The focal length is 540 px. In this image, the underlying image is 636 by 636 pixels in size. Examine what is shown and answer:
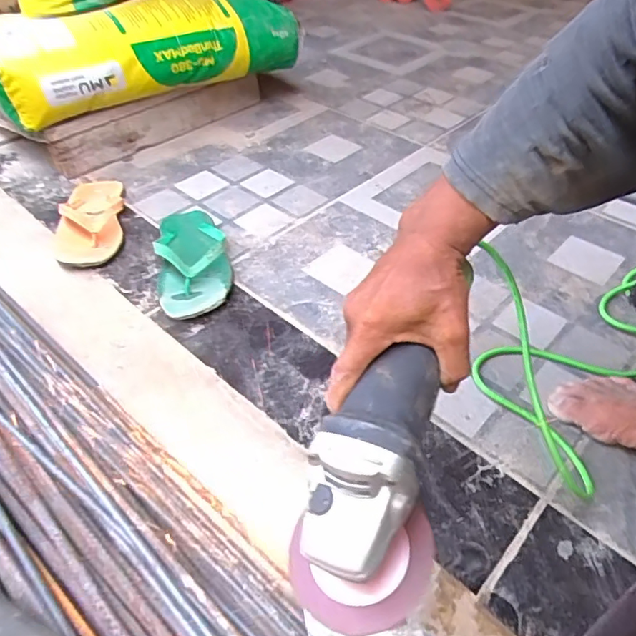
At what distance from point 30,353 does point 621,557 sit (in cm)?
62.9

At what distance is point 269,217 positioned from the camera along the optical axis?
0.843m

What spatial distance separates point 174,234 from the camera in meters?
0.785

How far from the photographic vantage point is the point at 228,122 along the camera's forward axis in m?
1.056

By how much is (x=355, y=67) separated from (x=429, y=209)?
0.987 m

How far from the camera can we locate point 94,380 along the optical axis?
25.29 inches

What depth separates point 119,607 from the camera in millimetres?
446

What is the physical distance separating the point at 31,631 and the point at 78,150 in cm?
72.4

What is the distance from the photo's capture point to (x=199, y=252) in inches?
29.83

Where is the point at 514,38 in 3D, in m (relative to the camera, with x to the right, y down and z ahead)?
(0.509, -0.727, 1.350)

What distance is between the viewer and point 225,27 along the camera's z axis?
925mm

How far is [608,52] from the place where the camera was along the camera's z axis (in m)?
0.306

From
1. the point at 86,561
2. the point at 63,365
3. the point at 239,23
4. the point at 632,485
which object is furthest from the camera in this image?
the point at 239,23

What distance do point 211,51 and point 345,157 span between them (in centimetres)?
29.4

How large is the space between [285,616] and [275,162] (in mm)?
733

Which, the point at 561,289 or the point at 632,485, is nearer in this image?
the point at 632,485

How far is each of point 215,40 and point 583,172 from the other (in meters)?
0.766

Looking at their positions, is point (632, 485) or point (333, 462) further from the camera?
point (632, 485)

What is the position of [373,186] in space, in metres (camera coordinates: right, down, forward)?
(0.095, -0.223, 0.899)

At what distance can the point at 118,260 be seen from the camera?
0.763 meters

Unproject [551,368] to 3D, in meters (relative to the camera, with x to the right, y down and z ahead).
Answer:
(0.272, 0.058, 0.626)

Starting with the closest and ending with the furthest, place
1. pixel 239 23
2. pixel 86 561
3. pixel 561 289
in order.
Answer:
pixel 86 561, pixel 561 289, pixel 239 23

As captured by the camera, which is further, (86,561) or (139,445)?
(139,445)
